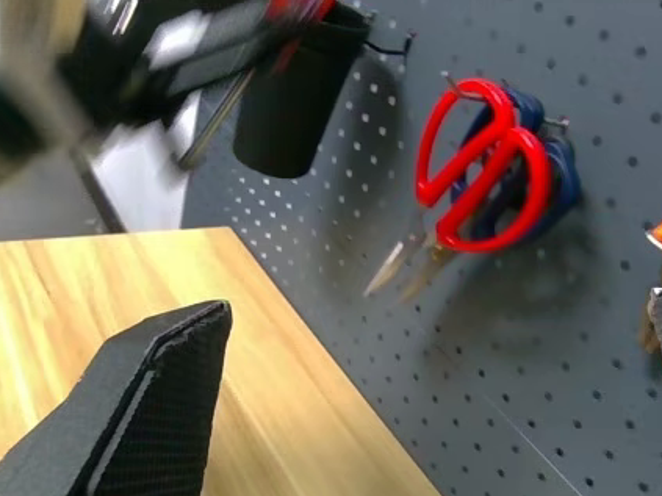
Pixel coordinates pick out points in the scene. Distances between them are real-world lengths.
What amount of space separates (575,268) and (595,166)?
58mm

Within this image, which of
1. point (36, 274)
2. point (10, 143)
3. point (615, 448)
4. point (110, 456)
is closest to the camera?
point (110, 456)

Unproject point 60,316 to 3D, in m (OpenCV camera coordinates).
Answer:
(-0.231, 0.060, 0.548)

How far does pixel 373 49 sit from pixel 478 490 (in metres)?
0.33

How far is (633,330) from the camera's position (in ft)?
1.02

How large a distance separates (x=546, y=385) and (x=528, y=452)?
5.5 centimetres

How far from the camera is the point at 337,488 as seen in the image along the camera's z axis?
1.435 feet

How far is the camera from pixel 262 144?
442mm

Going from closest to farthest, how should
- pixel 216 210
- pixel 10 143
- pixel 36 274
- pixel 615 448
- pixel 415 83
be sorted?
pixel 10 143, pixel 615 448, pixel 415 83, pixel 36 274, pixel 216 210

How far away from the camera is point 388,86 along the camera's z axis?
0.46m

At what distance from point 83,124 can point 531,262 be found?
0.821ft

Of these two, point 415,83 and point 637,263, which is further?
point 415,83

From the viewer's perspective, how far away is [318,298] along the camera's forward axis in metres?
0.60

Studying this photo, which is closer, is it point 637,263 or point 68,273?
point 637,263

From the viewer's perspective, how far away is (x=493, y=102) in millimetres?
303

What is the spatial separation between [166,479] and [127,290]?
54.6cm

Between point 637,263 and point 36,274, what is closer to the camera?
point 637,263

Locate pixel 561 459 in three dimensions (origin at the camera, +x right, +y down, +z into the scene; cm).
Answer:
(14.4, 13.2, 36.8)

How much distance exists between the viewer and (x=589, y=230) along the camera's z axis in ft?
1.07

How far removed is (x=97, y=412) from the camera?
69 mm

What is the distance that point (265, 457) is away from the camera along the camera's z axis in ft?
1.49

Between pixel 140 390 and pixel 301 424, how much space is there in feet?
1.40

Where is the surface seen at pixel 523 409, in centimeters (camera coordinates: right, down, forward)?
(12.6, 10.5, 38.9)
